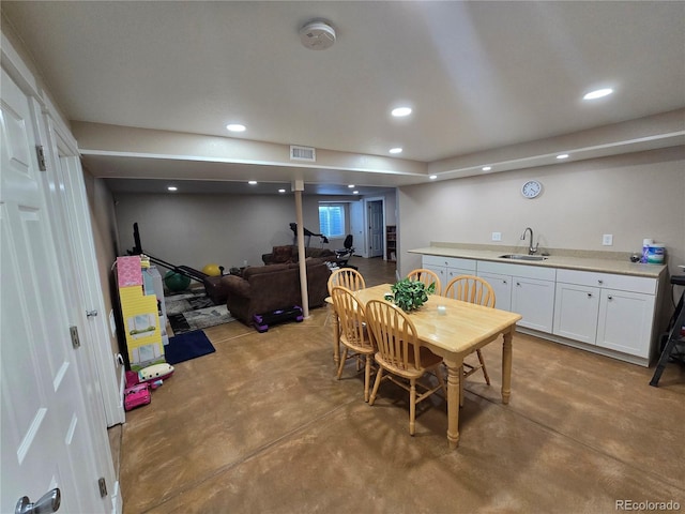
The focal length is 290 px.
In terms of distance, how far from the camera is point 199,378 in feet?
9.45

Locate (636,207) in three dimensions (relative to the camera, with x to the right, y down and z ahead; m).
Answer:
(3.12, -0.53, 3.09)

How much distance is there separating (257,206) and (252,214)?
0.28m

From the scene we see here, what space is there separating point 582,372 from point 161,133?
4.33 metres

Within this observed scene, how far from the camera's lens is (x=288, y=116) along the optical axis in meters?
2.24

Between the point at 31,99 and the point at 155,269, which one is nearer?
the point at 31,99

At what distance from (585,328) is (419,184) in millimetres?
3221

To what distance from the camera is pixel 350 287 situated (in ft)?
11.3

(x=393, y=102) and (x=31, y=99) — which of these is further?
(x=393, y=102)

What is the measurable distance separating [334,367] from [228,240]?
5.81 metres

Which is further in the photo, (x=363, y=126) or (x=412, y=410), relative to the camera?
(x=363, y=126)

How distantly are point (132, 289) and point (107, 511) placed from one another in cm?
198

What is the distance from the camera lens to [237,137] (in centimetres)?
278

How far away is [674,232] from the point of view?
290 cm

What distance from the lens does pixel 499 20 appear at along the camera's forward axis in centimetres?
122

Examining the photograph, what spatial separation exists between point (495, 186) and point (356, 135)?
8.18 feet

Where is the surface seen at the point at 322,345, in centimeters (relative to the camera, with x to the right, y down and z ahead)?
(-24, 107, 352)

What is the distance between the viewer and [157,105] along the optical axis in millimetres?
1933

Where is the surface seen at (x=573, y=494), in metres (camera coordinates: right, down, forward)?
(1.25, 1.28, 1.57)

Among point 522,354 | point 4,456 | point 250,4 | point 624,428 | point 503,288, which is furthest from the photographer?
point 503,288

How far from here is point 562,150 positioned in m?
3.03

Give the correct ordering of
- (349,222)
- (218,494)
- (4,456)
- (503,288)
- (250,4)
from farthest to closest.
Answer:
1. (349,222)
2. (503,288)
3. (218,494)
4. (250,4)
5. (4,456)

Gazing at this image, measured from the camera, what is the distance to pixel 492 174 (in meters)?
4.21
